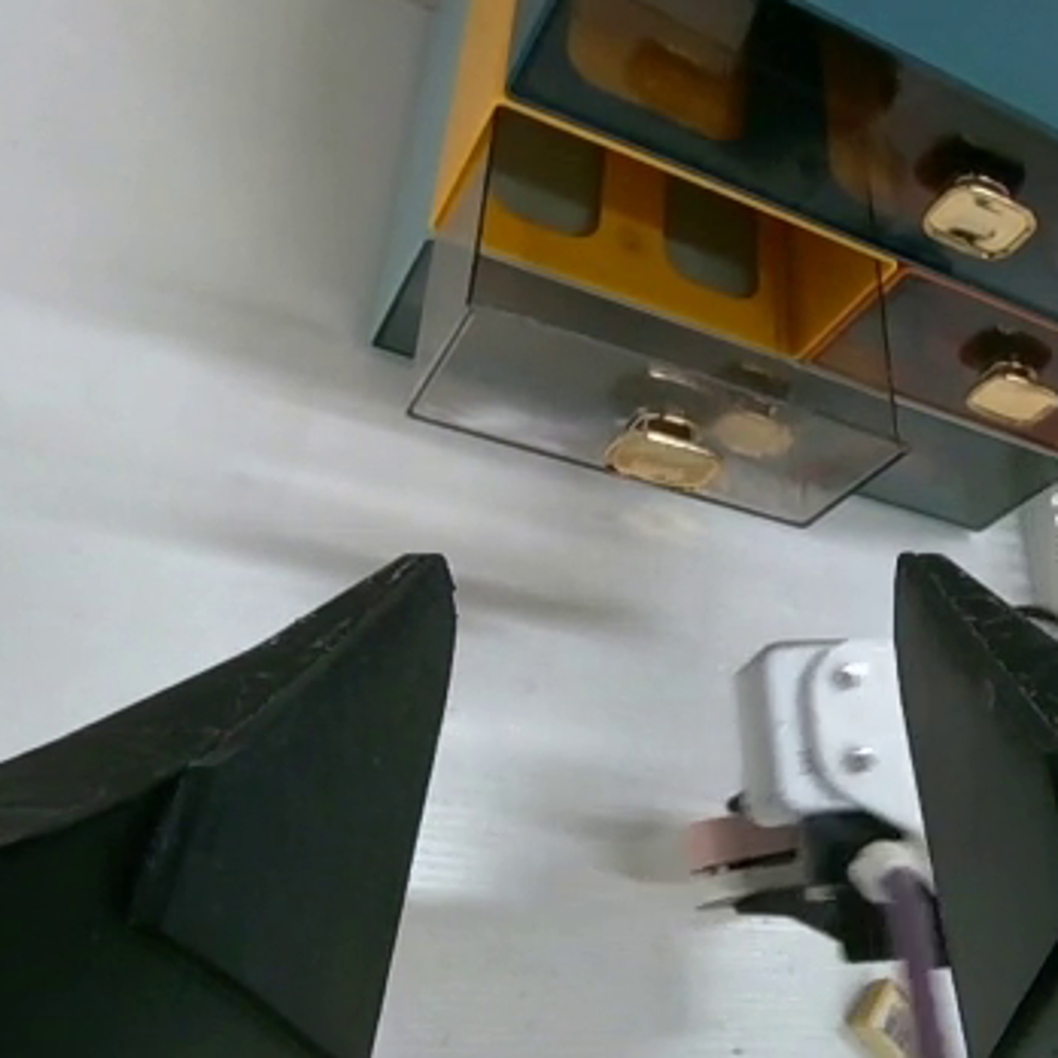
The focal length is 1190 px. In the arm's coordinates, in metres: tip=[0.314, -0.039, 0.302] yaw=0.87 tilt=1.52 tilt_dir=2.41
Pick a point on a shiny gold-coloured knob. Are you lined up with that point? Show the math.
Shiny gold-coloured knob: pixel (658, 448)
Going straight down, the gripper lands at: (222, 995)
Gap right in the picture ≈ 0.076 m
Gap up in the picture ≈ 0.147 m
Picture right, in the arm's axes = (cos(yaw), sin(yaw)) = (cos(0.87), sin(0.87)) = (0.645, 0.764)
Picture up, in the arm's axes = (-sin(yaw), cos(yaw)) = (-0.764, 0.645)
Move = gap right × picture right + gap up × picture up = 0.076 × (0.645, 0.764) + 0.147 × (-0.764, 0.645) = (-0.063, 0.153) m
Goal = tip + move = (0.314, -0.039) + (-0.063, 0.153) = (0.251, 0.114) m
Distance to move = √((-0.063)² + 0.153²) = 0.165 m
Lined up (within 0.02 m)? 0.165 ≥ 0.02, so no
